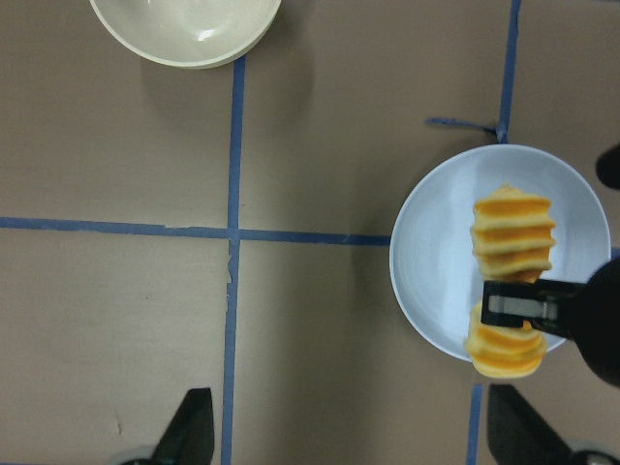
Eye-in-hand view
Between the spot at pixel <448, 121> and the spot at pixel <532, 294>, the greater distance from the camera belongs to the spot at pixel <448, 121>.
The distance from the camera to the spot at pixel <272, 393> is 43.5 cm.
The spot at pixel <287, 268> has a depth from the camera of 42.4 cm.
